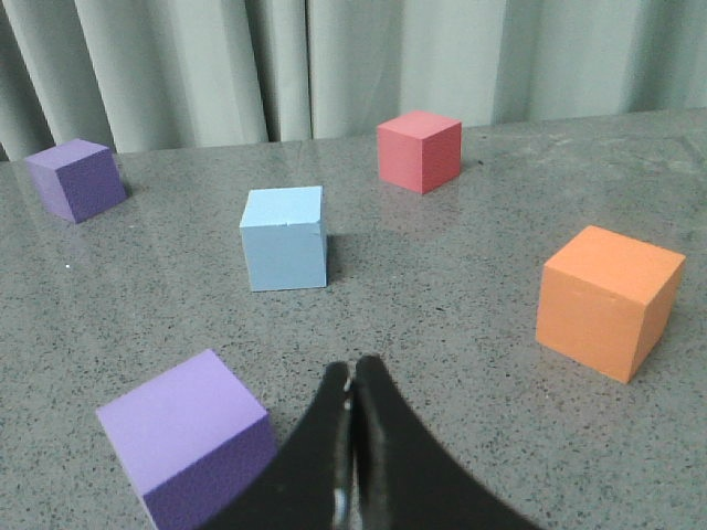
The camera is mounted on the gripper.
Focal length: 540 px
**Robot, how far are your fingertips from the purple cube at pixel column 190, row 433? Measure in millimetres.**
157 millimeters

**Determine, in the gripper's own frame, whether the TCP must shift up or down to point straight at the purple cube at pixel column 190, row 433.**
down

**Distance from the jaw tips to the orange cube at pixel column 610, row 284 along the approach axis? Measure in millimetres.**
185 millimeters

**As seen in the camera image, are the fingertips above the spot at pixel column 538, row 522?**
yes

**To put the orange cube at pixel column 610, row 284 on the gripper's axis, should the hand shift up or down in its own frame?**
down

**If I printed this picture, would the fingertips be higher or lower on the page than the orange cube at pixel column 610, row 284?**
lower

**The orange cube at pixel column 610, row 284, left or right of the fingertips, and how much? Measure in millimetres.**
right 142 millimeters

